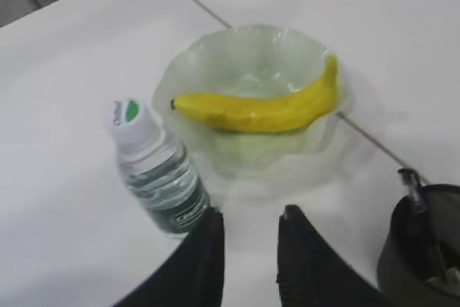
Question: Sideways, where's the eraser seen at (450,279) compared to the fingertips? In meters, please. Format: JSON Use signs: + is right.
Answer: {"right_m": 0.170}

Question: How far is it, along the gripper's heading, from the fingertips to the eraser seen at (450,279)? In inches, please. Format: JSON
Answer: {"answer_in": 5.6}

